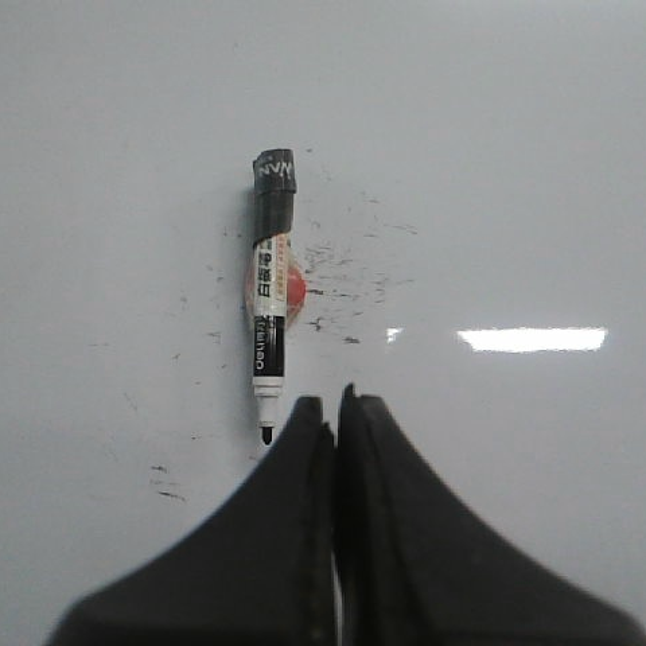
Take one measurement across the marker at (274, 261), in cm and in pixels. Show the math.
True size ≈ 13.0 cm
Edge pixels: (274, 150), (274, 425)
Apparent size = 425 - 150 = 275 px
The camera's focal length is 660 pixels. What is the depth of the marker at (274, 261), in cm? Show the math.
Depth = focal length × true size / apparent size = 660 × 13.0 / 275 = 31.2 cm
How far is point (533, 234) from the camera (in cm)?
34.2
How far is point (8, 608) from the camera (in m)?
0.318
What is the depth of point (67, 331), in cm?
33.2
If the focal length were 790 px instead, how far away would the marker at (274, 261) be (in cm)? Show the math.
Depth = focal length × true size / apparent size = 790 × 13.0 / 275 = 37.3 cm
